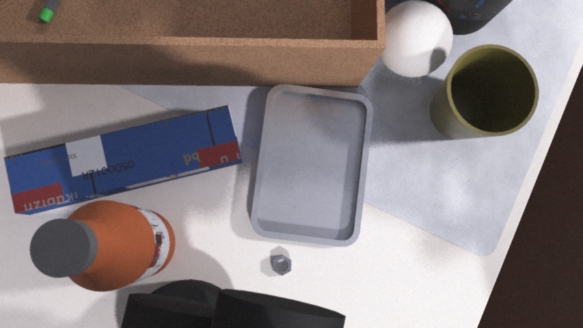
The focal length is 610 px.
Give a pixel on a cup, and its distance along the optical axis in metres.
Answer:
[485,94], 0.559 metres

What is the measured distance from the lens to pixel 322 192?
0.553 meters

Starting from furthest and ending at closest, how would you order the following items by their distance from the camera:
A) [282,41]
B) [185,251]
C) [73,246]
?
[185,251] > [282,41] > [73,246]

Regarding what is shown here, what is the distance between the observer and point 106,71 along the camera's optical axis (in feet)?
1.680

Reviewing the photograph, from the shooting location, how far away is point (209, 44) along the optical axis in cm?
44.2

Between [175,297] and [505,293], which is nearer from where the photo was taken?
[175,297]

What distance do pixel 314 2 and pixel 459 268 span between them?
0.278m

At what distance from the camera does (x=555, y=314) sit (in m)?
0.872

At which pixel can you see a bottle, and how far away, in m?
[104, 245], 0.343 m

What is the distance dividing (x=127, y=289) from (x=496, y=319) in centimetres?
72.7

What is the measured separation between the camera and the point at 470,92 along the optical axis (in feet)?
1.875

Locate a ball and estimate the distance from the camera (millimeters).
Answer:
(416, 38), 511 millimeters

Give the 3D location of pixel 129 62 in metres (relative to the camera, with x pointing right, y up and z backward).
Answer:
(-0.128, 0.080, -0.484)

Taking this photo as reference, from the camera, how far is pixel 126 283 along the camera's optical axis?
40.0 centimetres

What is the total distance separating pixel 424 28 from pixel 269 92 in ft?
0.474

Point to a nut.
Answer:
[285, 271]

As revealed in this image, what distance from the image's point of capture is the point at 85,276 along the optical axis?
0.368 m

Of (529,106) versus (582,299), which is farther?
(582,299)

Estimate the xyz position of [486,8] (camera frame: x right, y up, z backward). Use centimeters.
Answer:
(16.3, 13.0, -51.4)

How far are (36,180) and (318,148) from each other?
242mm

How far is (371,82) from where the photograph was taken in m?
0.571
